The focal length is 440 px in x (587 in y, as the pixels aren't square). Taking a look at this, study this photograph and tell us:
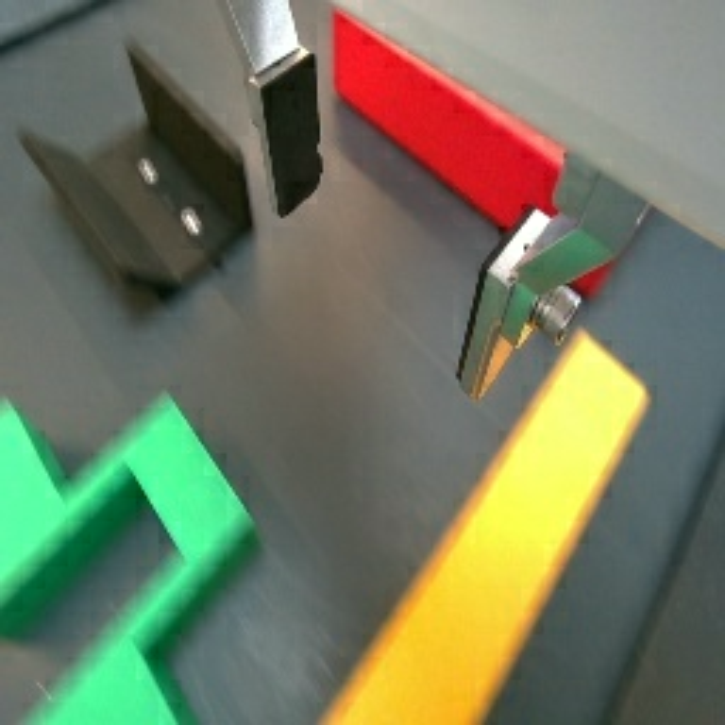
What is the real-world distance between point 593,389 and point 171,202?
269mm

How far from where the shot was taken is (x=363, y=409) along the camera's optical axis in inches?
9.65

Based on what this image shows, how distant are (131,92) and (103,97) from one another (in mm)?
22

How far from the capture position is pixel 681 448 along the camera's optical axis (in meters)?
0.24

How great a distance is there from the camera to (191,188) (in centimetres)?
30.2

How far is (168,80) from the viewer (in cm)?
27.9

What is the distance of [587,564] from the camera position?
0.706 feet

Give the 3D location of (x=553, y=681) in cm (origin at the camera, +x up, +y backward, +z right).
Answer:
(-10.6, -19.4, 8.8)

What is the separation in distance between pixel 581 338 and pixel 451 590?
0.12 m

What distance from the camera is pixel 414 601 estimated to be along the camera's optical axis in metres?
0.17

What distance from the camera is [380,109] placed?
330 millimetres

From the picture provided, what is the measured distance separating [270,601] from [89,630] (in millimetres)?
80

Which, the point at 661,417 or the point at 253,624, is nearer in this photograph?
the point at 253,624

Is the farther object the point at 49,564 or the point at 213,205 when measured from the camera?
the point at 213,205

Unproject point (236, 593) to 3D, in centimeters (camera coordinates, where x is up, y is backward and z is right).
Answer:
(-8.1, -20.4, -5.5)

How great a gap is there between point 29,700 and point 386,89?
1.076 feet

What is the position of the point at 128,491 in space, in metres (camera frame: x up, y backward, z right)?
(-0.045, -0.204, -0.105)

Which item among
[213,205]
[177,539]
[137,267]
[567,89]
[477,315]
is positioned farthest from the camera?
[213,205]

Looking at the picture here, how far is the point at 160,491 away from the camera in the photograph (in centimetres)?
19.2

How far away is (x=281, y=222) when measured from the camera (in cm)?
30.0

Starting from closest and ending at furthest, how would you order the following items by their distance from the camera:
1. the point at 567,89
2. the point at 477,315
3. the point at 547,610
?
1. the point at 567,89
2. the point at 477,315
3. the point at 547,610

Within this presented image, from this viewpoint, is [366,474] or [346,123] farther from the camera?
[346,123]

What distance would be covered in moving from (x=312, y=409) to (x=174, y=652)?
0.11 metres
